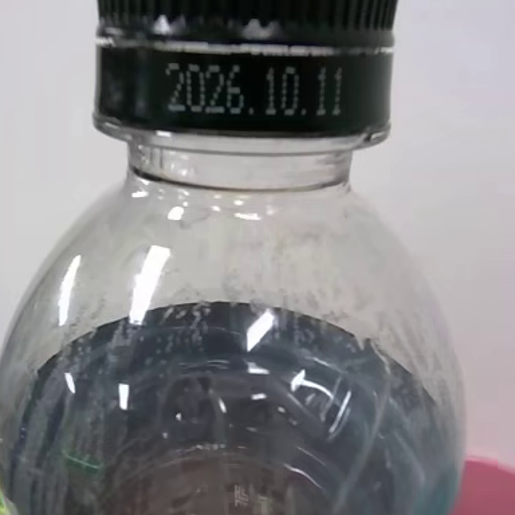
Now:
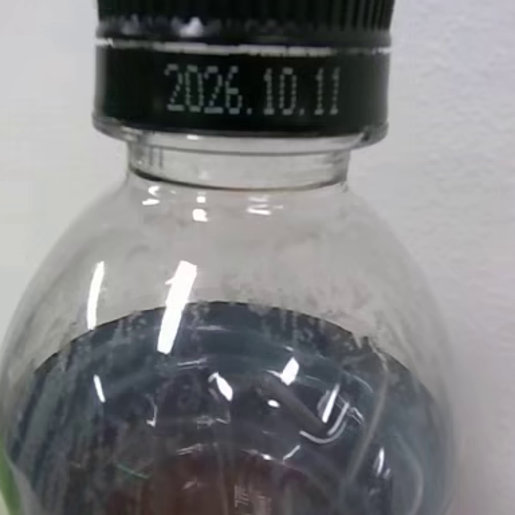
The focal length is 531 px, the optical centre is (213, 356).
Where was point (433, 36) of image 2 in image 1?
[468, 154]
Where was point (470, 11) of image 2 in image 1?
[482, 143]
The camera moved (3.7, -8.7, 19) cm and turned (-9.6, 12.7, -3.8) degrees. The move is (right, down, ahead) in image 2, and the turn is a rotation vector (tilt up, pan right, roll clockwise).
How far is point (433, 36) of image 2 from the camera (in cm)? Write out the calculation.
Match in image 1: (468, 154)
Lens distortion: too large to triangulate
Estimated depth ≈ 14.2 cm
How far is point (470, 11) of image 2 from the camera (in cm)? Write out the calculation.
Match in image 1: (482, 143)
Lens distortion: too large to triangulate
Estimated depth ≈ 13.6 cm
